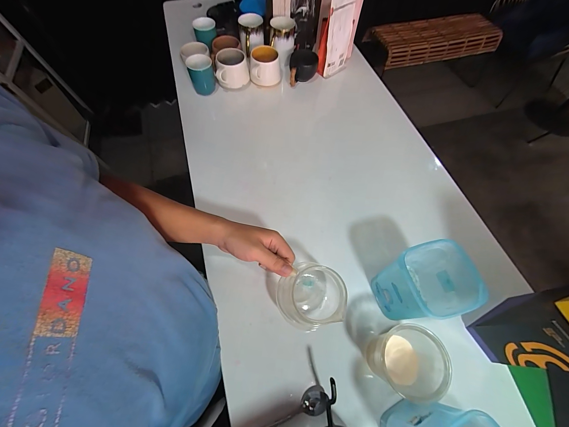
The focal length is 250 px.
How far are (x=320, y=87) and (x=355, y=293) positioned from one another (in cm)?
61.3

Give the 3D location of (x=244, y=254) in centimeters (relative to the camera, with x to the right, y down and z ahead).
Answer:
(-5.5, 5.6, 34.6)

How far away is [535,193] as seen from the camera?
171.5 centimetres

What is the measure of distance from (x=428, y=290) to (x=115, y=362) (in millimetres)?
461

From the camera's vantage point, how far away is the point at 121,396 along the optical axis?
0.190 metres

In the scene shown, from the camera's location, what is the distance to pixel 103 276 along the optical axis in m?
0.196

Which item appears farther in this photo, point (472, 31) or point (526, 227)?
point (472, 31)

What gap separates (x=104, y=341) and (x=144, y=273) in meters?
0.069

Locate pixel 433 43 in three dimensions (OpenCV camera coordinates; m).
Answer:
(1.074, -1.228, 1.802)

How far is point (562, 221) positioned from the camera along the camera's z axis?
147.5 cm

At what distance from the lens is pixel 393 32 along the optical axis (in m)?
1.837

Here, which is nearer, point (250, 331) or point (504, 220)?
point (250, 331)

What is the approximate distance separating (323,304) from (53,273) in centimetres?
38.6

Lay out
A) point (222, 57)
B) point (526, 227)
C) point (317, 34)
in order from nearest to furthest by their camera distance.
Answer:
point (222, 57) < point (317, 34) < point (526, 227)

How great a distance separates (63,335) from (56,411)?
1.61 inches

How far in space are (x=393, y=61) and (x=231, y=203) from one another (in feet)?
6.303

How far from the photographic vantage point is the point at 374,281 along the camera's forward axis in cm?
45.3

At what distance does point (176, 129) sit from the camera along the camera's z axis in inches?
74.93

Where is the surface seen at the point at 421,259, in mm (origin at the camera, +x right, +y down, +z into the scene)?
(236, 80, 430)

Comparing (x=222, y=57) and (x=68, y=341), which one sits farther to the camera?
(x=222, y=57)

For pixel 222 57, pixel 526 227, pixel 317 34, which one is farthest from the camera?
pixel 526 227

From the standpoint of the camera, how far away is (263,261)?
34.1 centimetres

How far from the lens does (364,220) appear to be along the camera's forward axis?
550 mm
